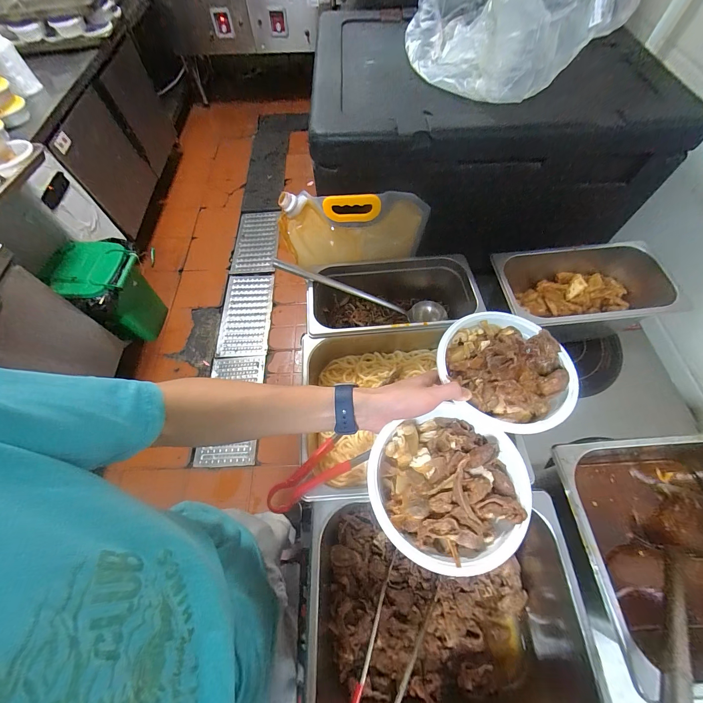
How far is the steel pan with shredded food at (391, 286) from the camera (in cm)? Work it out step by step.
Endpoints: (306, 304), (477, 284)
True size ≈ 34.6 cm
Size in pixels = √((477 − 306)² + (304 − 284)²) = 172 px
Focal length ≈ 310 px
Depth = focal length × true size / size in pixels = 310 × 34.6 / 172 = 62.4 cm
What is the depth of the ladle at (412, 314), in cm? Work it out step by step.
Endpoints: (273, 267), (447, 315)
True size ≈ 36.4 cm
Size in pixels = √((447 − 273)² + (315 − 267)²) = 180 px
Depth = focal length × true size / size in pixels = 310 × 36.4 / 180 = 62.7 cm
